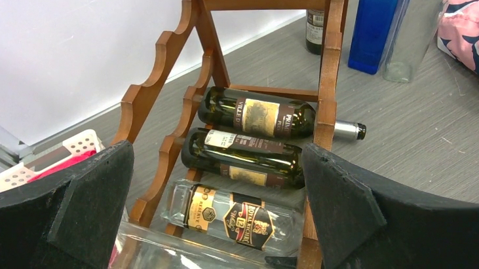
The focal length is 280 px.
1. For someone behind the camera facing the same way, is the wine rack near x=330, y=0 on their right-hand side?
(A) no
(B) yes
B
2. To slide the wine rack near x=330, y=0 to the nearest side edge of the photo, which way should it move, right or left?
(A) left
(B) right
B
